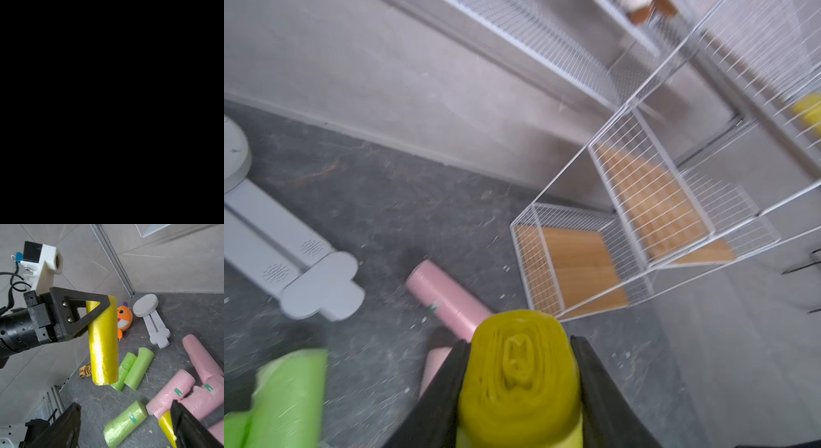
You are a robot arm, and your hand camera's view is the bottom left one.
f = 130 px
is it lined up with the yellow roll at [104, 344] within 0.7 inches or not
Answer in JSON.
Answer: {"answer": false}
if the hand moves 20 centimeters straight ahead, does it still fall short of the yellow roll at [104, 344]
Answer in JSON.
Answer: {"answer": false}
